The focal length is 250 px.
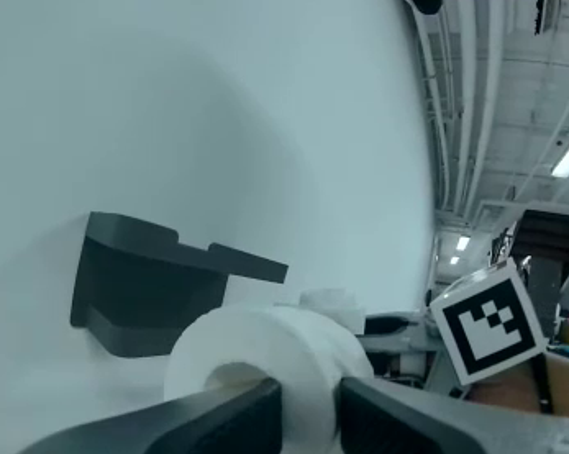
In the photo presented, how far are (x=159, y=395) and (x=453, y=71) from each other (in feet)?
6.809

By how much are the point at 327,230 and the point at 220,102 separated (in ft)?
1.109

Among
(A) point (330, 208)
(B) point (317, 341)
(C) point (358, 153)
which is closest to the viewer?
(B) point (317, 341)

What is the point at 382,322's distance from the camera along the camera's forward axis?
0.803 ft

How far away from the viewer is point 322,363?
0.312 feet

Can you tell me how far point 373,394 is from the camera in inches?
2.97

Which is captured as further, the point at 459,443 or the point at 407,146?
the point at 407,146

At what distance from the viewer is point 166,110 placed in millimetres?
221

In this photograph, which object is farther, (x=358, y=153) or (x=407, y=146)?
(x=407, y=146)

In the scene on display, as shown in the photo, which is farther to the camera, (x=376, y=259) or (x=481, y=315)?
(x=376, y=259)

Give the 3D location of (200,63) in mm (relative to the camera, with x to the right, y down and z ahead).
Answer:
(-91, -179, 241)

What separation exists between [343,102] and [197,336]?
56.7cm

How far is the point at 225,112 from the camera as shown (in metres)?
0.279

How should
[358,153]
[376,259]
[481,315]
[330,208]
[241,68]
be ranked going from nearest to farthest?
[481,315]
[241,68]
[330,208]
[358,153]
[376,259]

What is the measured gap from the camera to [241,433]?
6.4cm

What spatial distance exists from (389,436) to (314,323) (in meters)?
0.061

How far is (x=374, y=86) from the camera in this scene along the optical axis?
0.698 metres

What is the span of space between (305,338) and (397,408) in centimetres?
4.8

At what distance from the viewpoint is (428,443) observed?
0.044m

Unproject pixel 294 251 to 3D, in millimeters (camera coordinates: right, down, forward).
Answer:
(17, 44, 435)

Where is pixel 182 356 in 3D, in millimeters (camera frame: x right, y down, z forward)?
(-51, 63, 108)

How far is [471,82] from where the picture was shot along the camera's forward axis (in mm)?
1279

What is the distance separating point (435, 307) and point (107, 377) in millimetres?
295
